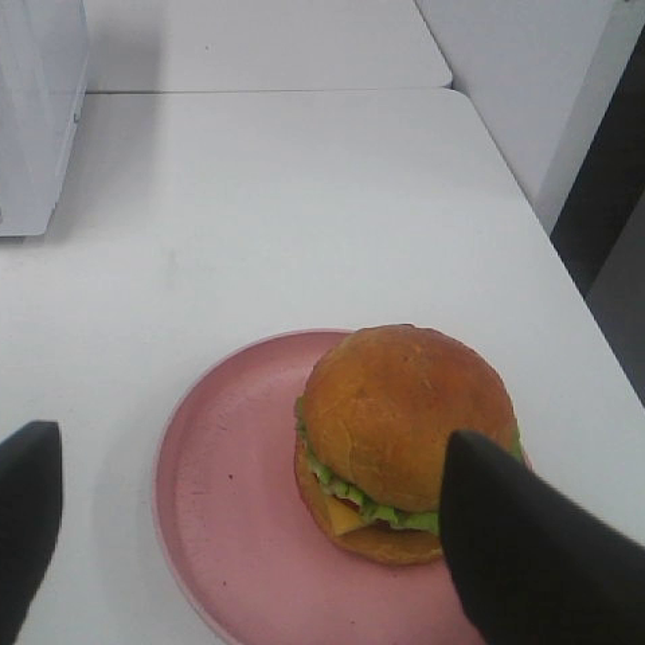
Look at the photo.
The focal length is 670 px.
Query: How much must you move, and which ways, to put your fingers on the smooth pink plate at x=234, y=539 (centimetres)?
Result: left by 1.0, down by 17.5, forward by 18.8
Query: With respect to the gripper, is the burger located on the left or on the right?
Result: right
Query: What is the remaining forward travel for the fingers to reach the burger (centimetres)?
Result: 15.6
